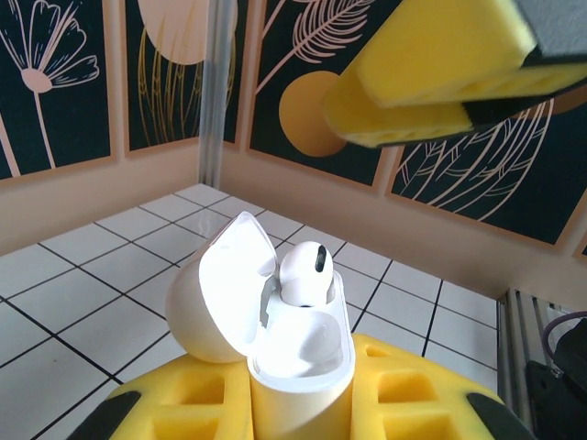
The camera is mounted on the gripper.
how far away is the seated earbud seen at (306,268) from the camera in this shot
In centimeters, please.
9.8
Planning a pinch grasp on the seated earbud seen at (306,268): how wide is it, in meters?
0.015
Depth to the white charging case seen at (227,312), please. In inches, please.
2.7
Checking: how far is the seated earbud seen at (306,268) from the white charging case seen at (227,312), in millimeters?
34
